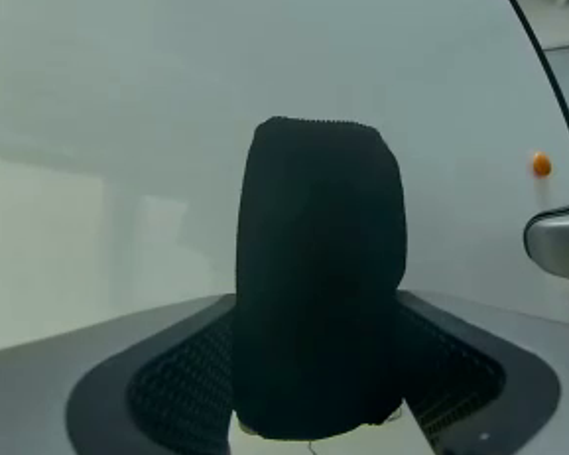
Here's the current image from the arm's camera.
How far does the spot at pixel x=188, y=389 lie from the point of view of this shot? (Unit: centimetres) Digits only.
9.1
Please report the distance between the lens and the spot at pixel x=363, y=237. (Unit: centimetres) Digits only.
10.7
What's the camera depth reading for the spot at pixel x=337, y=369? (Unit: centimetres) Digits only.
11.1
The spot at pixel x=337, y=369 and the spot at pixel x=203, y=389: distance? (Unit: centimetres) Digits only.
4.8
